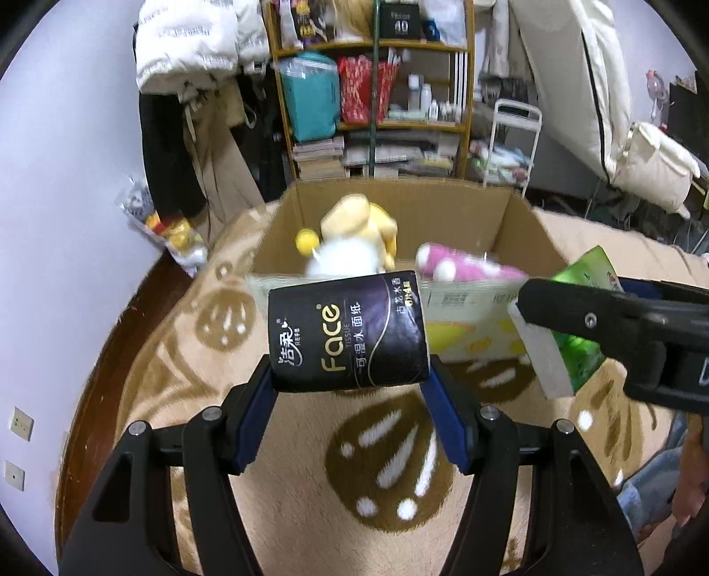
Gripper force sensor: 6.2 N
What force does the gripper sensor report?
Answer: 6.2 N
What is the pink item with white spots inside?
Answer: The open cardboard box.
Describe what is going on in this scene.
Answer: A black gripper holds a black pack of Face tissues in front of an open cardboard box with soft toys in it. The box rests on a beige and brown patterned fabric, and another gripper on the right holds a green and white package. Behind them are a cluttered shelf unit and some hanging clothes.
depth from camera for the beige patterned rug at x=399, y=453
[inches] Leave out the unit.
Answer: 7.5
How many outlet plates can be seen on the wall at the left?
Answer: There are two outlet plates on the wall.
